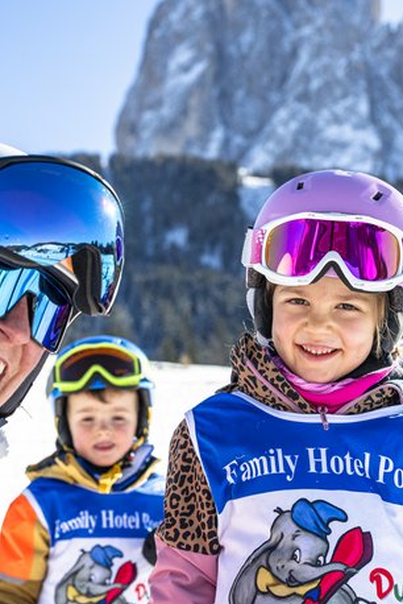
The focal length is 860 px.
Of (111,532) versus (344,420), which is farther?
(111,532)

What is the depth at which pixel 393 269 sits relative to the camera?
260 centimetres

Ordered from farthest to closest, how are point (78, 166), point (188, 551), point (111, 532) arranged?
point (111, 532) > point (188, 551) > point (78, 166)

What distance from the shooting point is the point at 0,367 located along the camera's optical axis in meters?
1.94

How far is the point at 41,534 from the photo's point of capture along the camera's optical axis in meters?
3.79

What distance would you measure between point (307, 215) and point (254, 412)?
2.03 ft

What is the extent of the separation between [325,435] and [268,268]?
559 millimetres

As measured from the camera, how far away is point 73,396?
4.19m

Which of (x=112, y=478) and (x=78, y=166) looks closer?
(x=78, y=166)

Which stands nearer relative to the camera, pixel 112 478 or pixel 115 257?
pixel 115 257

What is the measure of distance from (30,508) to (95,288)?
6.61 feet

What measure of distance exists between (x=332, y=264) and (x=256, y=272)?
1.16 ft

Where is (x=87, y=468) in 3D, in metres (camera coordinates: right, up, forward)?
(-0.54, -0.78, 4.02)

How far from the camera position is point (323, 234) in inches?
103

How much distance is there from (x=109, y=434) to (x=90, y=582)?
708 mm

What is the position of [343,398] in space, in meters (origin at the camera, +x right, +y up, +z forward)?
(0.40, -0.28, 2.45)

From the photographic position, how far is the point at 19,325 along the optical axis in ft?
6.48

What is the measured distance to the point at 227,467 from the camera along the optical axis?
2371 millimetres

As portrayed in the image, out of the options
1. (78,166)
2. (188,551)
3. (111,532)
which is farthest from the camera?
(111,532)

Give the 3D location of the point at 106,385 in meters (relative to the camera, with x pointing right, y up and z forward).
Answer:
(-0.46, -0.41, 4.16)

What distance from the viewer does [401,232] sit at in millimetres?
2649

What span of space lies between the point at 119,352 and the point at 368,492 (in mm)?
2212

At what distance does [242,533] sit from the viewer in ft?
7.47
